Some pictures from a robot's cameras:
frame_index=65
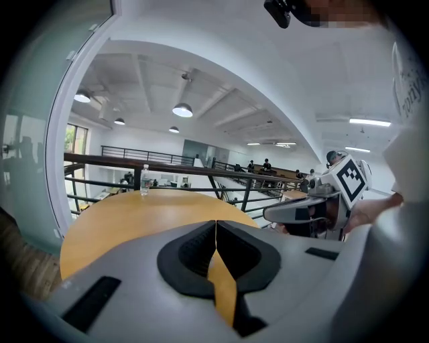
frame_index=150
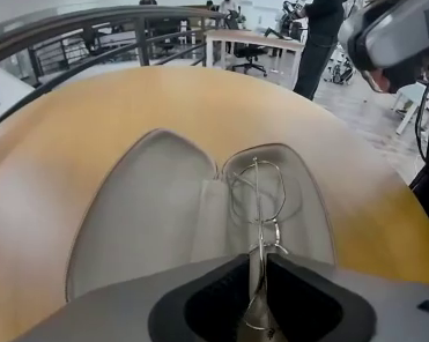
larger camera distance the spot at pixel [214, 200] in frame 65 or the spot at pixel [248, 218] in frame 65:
spot at pixel [214, 200] in frame 65
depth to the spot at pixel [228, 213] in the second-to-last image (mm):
778
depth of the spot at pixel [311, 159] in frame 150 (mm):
219
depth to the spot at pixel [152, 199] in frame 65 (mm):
700
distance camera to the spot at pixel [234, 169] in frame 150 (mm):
201
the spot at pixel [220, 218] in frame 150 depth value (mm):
159
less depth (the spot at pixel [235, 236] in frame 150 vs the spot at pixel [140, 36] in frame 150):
spot at pixel [235, 236] in frame 150
